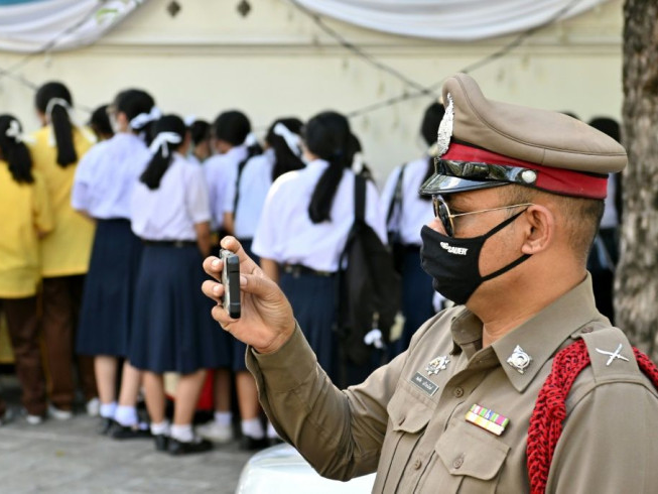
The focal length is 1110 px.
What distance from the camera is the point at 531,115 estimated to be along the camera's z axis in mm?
2057

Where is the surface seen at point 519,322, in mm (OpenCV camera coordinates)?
(356, 140, 2078)

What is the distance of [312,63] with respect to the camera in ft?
27.5

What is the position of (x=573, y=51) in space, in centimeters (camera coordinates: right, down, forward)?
(177, -141, 802)

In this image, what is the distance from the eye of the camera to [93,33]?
8525mm

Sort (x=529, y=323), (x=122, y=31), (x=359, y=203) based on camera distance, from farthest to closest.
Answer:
(x=122, y=31) > (x=359, y=203) > (x=529, y=323)

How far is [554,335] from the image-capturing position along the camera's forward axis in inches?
79.2

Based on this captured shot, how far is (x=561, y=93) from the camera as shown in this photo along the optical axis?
26.3ft

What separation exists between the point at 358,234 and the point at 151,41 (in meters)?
3.55

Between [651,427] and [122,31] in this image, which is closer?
[651,427]

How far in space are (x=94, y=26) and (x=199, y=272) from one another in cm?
280

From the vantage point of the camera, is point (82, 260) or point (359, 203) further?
point (82, 260)

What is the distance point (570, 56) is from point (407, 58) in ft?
3.89

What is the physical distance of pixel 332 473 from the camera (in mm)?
2437

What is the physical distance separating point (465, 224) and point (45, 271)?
571 centimetres

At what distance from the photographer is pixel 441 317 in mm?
2415

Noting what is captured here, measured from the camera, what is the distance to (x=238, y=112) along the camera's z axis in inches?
289

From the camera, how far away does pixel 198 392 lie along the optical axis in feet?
22.0

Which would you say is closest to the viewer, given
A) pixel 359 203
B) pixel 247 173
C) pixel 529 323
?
pixel 529 323

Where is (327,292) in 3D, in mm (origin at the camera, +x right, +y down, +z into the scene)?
(-5, 239, 5813)

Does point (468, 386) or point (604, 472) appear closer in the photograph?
point (604, 472)

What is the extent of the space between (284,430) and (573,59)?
6.22 m

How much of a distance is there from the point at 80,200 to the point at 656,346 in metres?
3.72
